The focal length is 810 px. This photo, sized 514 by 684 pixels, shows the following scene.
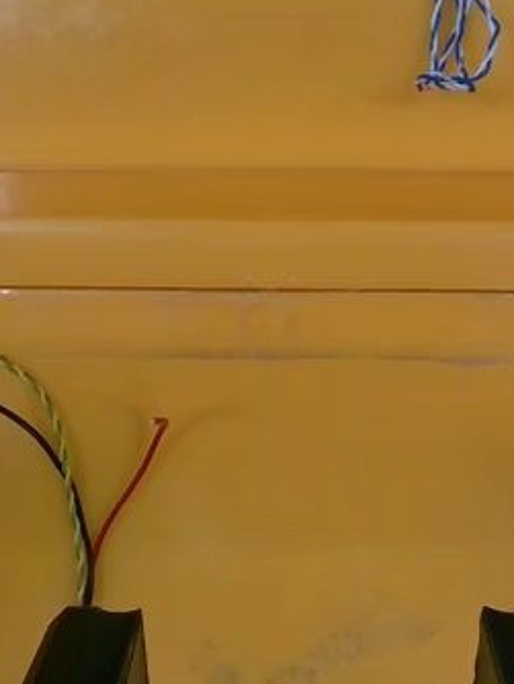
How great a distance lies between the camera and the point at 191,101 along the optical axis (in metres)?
0.227

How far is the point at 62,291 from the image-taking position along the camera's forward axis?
18.0cm

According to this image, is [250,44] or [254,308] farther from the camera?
[250,44]

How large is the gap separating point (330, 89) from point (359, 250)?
2.84 inches

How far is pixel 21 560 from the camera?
273 mm

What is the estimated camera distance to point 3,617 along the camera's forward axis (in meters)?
0.280

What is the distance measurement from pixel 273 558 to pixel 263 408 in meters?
0.051

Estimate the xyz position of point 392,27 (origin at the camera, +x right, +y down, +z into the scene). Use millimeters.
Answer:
(38, -88, 216)

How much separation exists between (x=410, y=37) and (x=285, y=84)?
38 millimetres

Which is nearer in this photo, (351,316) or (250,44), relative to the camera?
(351,316)

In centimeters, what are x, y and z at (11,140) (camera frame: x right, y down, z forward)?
(-7.1, -5.9, 23.4)

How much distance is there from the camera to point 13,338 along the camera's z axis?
7.23 inches

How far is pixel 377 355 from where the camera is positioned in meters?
0.180

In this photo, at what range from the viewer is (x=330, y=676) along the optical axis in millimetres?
279

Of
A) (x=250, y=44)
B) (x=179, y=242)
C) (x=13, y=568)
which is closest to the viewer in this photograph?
(x=179, y=242)

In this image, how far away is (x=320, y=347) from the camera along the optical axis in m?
0.179

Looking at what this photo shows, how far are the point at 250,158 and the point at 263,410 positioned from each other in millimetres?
77

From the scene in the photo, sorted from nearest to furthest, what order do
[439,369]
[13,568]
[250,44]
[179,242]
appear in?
[179,242]
[250,44]
[439,369]
[13,568]

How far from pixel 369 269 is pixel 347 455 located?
9.7cm

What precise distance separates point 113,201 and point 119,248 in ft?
0.081

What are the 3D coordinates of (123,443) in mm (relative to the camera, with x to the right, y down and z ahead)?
(-41, 31, 259)

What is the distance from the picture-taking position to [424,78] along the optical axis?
0.205 m
